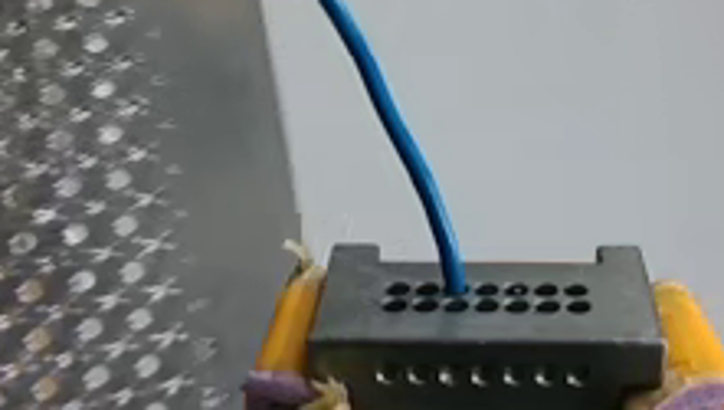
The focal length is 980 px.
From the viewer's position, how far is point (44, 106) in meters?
0.435

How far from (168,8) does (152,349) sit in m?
0.148

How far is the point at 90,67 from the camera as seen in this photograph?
439mm

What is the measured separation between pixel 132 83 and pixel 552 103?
820 millimetres

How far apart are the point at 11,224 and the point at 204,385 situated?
104 millimetres

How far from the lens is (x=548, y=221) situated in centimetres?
117.9

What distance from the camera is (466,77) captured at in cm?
117.3

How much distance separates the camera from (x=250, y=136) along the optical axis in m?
0.448

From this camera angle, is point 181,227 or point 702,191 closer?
point 181,227

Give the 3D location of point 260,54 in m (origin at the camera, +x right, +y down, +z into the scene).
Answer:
(-0.046, -0.068, 0.452)

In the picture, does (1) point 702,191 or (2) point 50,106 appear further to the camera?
(1) point 702,191

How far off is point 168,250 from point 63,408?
0.075m

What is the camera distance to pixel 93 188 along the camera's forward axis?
0.435 m

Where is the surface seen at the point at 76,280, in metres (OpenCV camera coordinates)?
(-0.118, 0.031, 0.433)

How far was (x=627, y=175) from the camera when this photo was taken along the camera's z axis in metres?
1.201

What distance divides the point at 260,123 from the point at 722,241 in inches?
36.30

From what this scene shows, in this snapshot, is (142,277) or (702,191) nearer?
(142,277)

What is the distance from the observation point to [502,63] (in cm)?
118.1

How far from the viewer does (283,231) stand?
44.7 cm

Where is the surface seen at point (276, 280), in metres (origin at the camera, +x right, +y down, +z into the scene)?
(-0.037, 0.033, 0.445)

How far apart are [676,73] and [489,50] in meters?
0.251
